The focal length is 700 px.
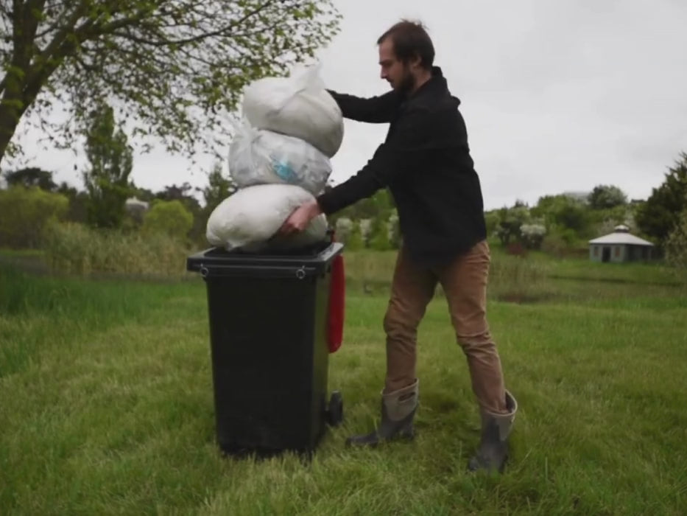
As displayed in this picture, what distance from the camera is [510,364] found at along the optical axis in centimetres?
478

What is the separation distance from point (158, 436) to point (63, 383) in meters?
1.29

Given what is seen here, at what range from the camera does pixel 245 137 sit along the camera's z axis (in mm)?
3169

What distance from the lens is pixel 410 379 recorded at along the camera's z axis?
3.22 meters

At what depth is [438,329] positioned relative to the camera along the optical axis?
6.52 meters

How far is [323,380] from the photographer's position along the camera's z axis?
10.9 ft

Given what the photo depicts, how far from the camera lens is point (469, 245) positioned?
2.86 meters

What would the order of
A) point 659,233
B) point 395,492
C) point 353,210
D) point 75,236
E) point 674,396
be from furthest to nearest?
point 353,210, point 659,233, point 75,236, point 674,396, point 395,492

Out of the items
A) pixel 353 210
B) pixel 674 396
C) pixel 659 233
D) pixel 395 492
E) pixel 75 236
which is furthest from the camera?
pixel 353 210

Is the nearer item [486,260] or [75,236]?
[486,260]

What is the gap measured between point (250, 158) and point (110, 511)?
1542 millimetres

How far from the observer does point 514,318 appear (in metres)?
7.29

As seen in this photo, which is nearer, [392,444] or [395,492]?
[395,492]

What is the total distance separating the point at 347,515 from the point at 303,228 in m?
1.12

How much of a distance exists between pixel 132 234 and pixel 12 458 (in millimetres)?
11529

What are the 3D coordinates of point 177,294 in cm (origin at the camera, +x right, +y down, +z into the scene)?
(-207, 45, 873)

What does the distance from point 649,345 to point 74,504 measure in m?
4.52

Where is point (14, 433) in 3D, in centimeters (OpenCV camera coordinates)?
(-166, 88, 352)

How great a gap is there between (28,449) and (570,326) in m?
4.92

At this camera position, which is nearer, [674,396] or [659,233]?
[674,396]

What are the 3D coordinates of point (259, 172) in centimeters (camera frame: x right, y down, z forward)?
(-37, -38, 309)

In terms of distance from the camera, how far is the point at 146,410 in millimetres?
3657

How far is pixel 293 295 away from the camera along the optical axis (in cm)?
289
